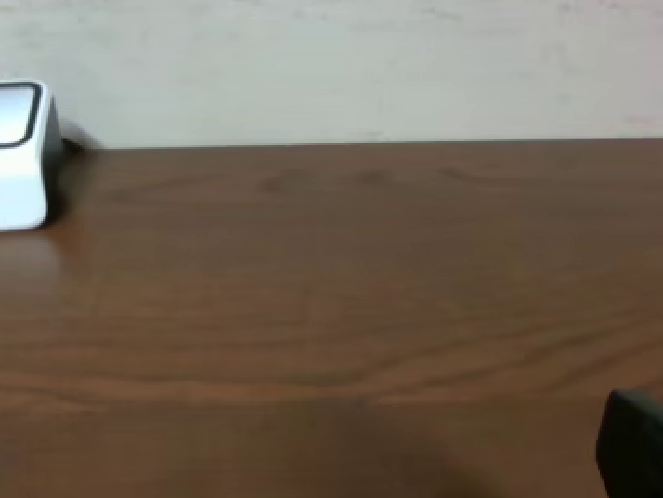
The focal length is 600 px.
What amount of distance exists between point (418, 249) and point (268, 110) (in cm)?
23.2

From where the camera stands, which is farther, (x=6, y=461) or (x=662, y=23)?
(x=662, y=23)

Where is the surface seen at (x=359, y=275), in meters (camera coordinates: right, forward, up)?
(0.018, 0.422, -0.018)

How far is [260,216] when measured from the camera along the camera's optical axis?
48.7 centimetres

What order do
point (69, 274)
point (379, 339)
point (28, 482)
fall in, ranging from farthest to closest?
point (69, 274)
point (379, 339)
point (28, 482)

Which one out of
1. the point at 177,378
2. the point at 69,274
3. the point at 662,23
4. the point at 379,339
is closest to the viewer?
the point at 177,378

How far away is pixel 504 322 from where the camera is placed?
384 millimetres

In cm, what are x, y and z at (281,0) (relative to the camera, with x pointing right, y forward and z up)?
(-4.6, 53.9, 22.5)

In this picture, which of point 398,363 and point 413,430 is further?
point 398,363

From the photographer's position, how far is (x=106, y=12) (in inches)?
20.77

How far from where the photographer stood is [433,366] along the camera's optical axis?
347 millimetres

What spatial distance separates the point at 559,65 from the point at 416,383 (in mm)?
400

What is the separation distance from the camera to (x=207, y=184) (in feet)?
1.749

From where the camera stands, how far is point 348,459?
292 mm

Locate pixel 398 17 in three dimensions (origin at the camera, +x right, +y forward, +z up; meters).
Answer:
(0.061, 0.558, 0.213)

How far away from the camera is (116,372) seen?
335 millimetres

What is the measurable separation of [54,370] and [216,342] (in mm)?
93

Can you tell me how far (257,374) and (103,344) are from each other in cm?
9.8

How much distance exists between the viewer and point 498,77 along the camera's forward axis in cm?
59.6

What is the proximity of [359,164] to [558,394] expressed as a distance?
0.993ft

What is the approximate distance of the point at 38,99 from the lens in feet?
1.560

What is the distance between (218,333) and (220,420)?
6.9 centimetres

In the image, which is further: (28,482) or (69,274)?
(69,274)
